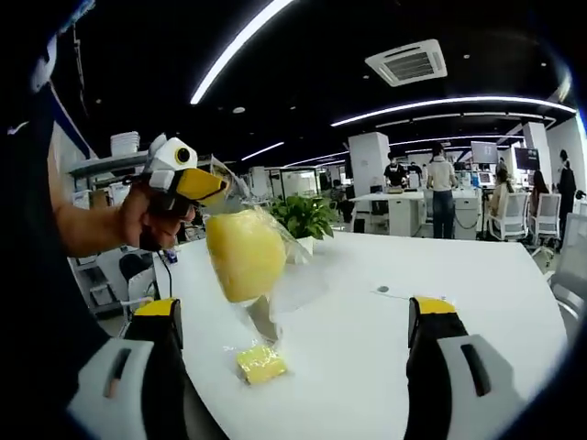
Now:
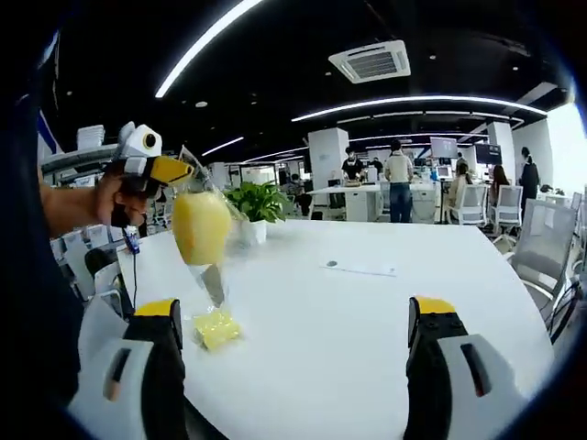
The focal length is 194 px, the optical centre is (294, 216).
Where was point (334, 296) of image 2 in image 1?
[385, 329]
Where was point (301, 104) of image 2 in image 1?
[339, 107]
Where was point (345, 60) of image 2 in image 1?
[382, 62]
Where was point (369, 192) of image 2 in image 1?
[412, 200]
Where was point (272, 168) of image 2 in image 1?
[313, 172]
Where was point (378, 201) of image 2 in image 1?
[420, 208]
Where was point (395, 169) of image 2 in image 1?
[438, 176]
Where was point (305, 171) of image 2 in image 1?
[347, 177]
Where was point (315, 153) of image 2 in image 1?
[356, 158]
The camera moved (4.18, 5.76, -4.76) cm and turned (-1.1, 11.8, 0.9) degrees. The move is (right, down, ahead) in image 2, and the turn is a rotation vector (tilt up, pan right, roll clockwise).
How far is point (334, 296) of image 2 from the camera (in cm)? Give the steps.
Match in image 1: (385, 329)
Lens distortion: too large to triangulate
Depth by eye ≈ 47.2 cm
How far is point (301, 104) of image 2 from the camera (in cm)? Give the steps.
Match in image 1: (339, 107)
Lens distortion: too large to triangulate
Depth by eye ≈ 353.5 cm
